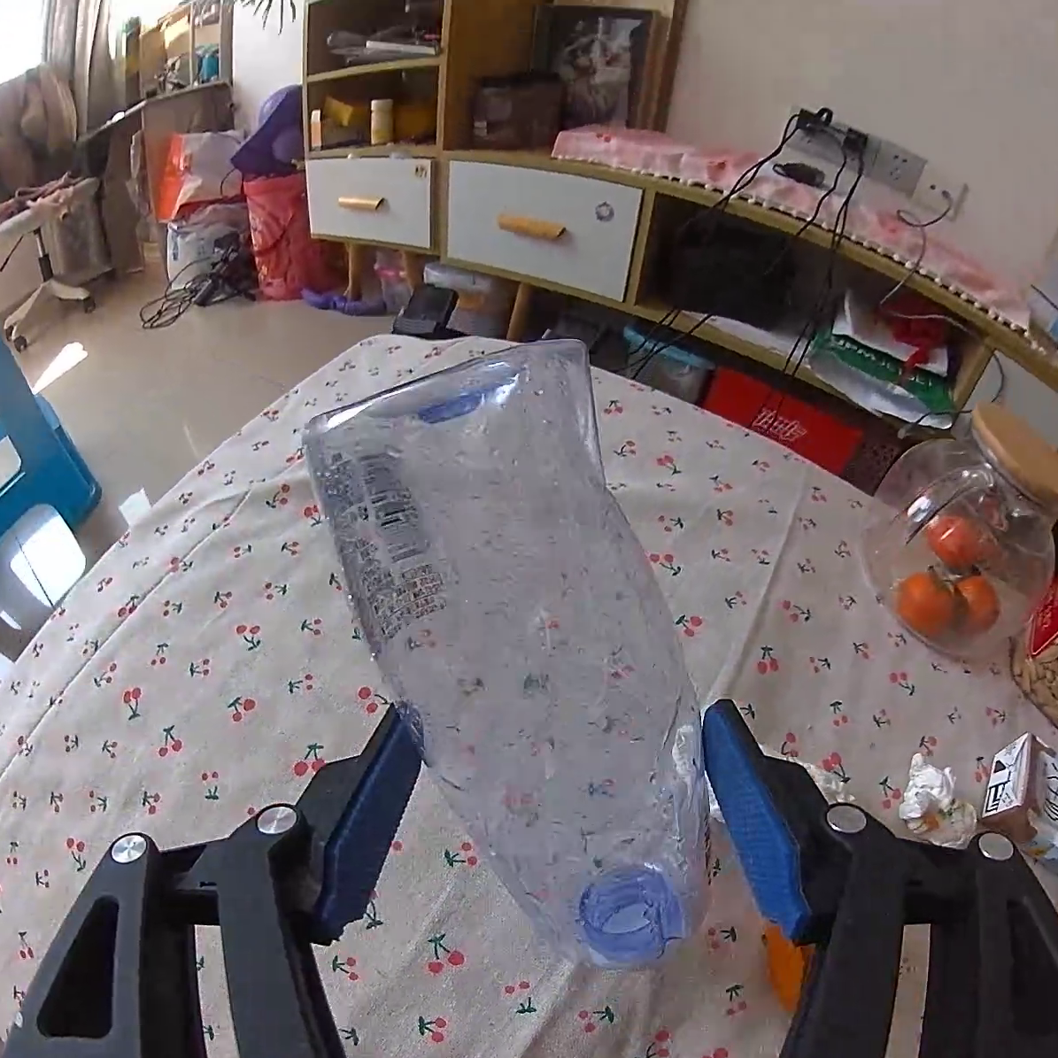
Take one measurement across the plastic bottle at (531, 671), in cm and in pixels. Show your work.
True size ≈ 5.7 cm
Opposite edges: (405, 712), (672, 626)
Size in pixels = sqrt((672 - 405)^2 + (712 - 626)^2) = 281 px
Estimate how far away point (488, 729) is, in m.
0.105
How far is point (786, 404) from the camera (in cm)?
82.6
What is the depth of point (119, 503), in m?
0.723
